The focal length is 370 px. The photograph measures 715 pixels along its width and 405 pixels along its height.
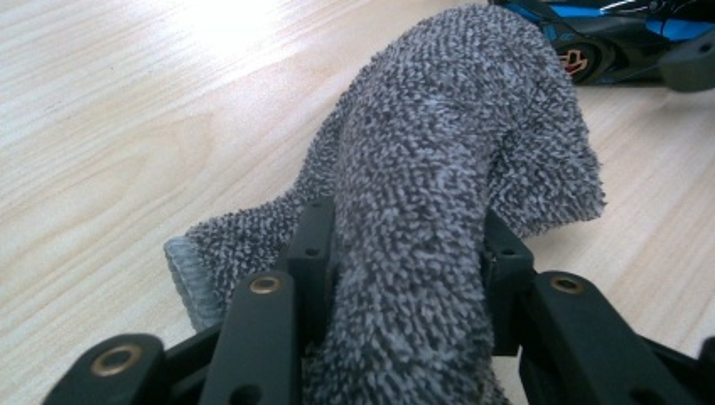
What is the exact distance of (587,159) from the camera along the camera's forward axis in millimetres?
89

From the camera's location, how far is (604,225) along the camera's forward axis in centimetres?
12.8

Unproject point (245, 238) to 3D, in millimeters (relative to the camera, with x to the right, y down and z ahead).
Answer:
(-30, 10, 98)

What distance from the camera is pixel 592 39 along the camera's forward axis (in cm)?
13.5

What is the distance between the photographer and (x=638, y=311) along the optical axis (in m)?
0.11

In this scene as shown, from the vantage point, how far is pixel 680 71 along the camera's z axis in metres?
0.12

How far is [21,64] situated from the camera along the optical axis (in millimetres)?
164

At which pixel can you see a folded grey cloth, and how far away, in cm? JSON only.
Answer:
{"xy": [439, 169], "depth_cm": 6.9}

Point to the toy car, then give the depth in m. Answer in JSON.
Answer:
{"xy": [607, 39], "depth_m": 0.135}

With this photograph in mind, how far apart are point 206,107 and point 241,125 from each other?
1.9 cm

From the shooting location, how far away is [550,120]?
0.09 metres

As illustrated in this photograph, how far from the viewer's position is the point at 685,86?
4.98 inches

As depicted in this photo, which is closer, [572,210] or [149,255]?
[572,210]

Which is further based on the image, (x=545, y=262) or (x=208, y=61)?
(x=208, y=61)

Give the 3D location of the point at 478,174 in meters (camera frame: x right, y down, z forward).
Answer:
(0.024, -0.006, 0.074)

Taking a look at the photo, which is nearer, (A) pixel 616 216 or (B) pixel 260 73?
(A) pixel 616 216

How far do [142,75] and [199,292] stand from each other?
4.68 inches

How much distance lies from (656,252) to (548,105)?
2.93 inches

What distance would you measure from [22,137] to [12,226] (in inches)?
1.61
